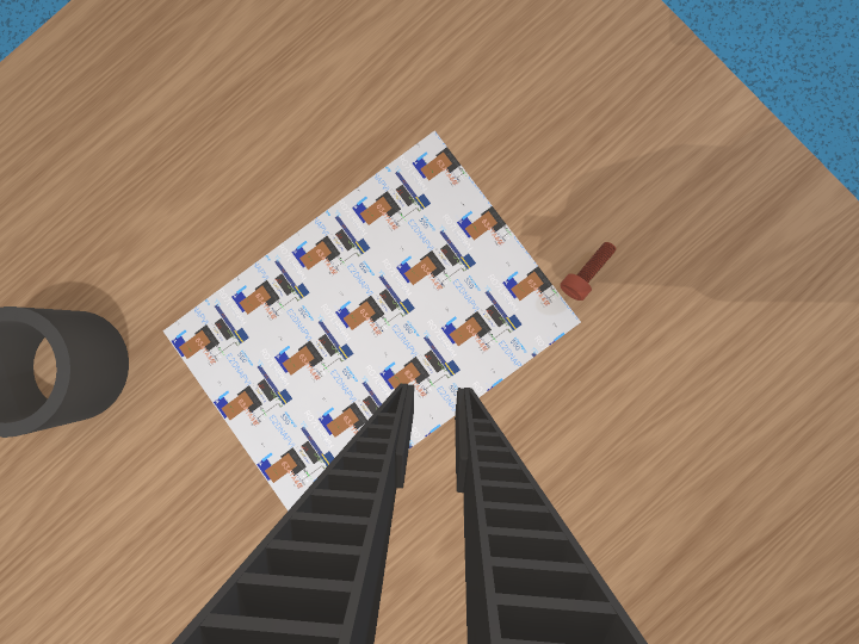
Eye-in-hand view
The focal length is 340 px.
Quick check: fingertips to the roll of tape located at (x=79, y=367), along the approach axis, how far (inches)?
4.2

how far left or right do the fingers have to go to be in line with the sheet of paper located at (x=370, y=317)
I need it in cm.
left by 6.2

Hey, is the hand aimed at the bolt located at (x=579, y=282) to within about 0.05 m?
no

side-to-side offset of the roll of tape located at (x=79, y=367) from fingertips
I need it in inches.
left by 10.7

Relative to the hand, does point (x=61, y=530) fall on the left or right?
left

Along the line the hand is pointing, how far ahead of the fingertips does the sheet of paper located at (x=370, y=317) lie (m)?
0.167

